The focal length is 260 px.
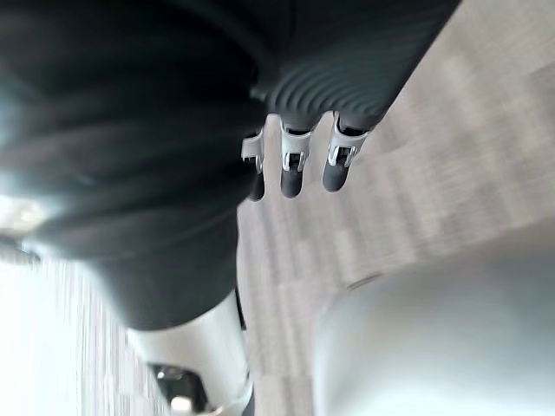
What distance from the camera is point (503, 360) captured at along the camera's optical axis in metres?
0.180

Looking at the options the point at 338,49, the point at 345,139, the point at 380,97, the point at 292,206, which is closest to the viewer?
the point at 338,49

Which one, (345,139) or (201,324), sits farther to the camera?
(345,139)

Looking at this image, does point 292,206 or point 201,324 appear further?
point 292,206

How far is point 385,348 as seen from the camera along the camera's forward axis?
0.745 ft

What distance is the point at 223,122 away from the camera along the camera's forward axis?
56mm

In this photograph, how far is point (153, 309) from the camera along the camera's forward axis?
6.2 centimetres

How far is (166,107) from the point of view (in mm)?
47

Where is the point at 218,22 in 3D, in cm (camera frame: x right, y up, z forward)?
(-0.9, 3.5, 4.7)

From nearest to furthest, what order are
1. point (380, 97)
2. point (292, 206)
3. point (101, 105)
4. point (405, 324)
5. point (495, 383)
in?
point (101, 105) → point (380, 97) → point (495, 383) → point (405, 324) → point (292, 206)

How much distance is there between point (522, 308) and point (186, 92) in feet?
0.824

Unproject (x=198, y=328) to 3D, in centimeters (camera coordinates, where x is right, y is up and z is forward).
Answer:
(-1.8, -2.8, 6.6)

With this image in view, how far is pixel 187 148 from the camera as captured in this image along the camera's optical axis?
0.173ft

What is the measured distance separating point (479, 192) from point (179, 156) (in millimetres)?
524

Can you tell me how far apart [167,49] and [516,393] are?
0.264 m

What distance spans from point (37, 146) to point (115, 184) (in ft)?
0.041

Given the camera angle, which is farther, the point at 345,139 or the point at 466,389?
the point at 466,389

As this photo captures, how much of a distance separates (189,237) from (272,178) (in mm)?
657

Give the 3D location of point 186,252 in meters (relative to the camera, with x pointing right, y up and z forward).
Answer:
(-0.019, -0.008, 0.060)

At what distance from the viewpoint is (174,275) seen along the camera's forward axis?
0.200ft

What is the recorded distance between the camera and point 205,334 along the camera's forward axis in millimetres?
68

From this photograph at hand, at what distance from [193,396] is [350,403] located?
223 mm

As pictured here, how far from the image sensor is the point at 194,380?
6.7cm
